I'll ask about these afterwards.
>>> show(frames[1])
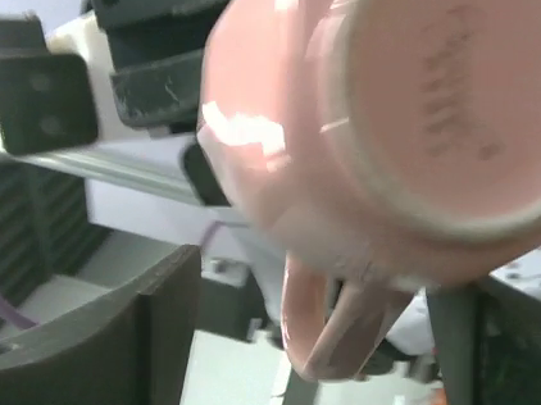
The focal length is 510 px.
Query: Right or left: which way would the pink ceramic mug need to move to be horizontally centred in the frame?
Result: Left.
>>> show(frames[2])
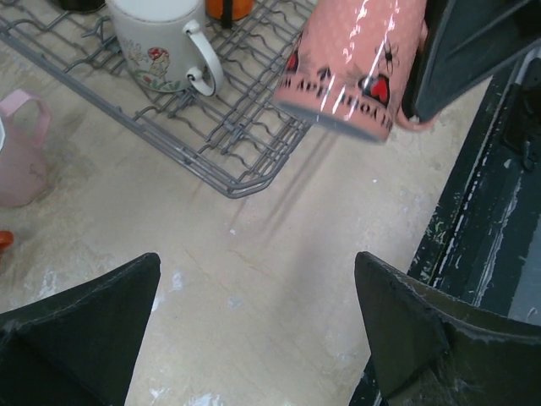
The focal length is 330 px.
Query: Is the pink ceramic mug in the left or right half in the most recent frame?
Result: Left.
